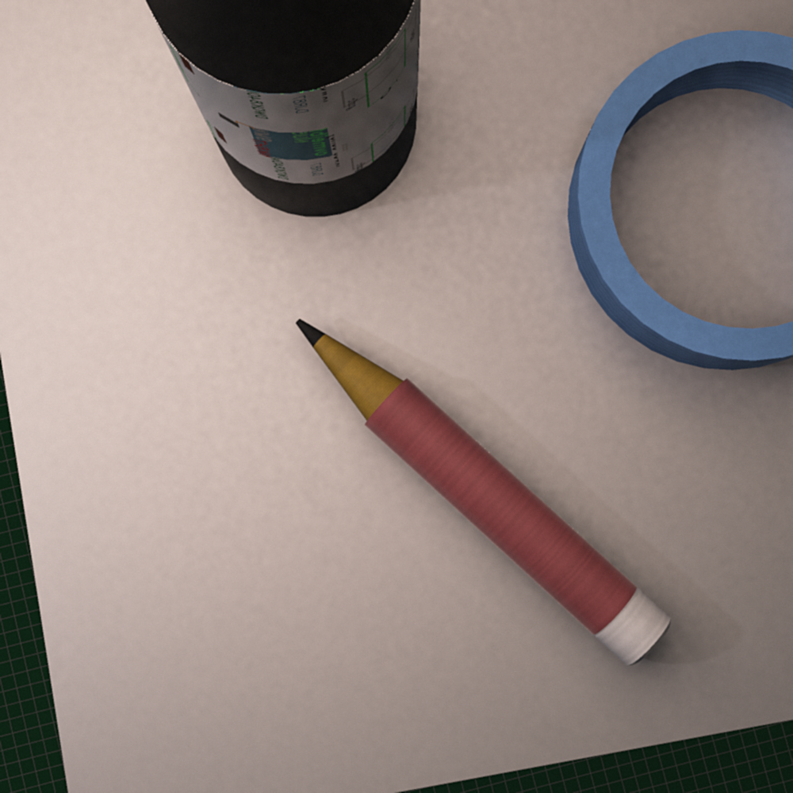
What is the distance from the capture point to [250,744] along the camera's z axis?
1.249 feet

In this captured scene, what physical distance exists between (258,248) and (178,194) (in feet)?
0.10

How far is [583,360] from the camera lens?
390mm

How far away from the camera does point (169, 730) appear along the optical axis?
1.251 ft

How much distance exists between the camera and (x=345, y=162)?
13.47 inches

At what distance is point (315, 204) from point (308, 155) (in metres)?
0.05

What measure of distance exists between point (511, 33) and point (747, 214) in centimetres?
8.9

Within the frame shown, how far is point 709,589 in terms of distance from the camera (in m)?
0.38

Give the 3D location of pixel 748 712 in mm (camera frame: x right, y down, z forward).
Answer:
(101, 91, 381)

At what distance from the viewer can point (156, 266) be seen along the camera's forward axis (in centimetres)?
39.4

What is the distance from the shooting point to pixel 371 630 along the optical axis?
38.3 centimetres

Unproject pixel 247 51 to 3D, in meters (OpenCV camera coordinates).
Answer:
(-0.029, -0.067, 0.257)

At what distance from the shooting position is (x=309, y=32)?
253 mm

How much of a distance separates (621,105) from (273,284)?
0.368 ft

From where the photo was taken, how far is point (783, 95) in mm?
392

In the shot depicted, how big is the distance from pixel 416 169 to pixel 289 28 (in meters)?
0.15

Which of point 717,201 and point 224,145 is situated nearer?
point 224,145

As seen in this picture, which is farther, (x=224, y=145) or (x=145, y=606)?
(x=145, y=606)

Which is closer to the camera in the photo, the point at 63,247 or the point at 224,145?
the point at 224,145

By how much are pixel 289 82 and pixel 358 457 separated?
14.2 cm

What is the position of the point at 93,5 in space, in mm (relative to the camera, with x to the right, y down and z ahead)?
(-91, -118, 401)
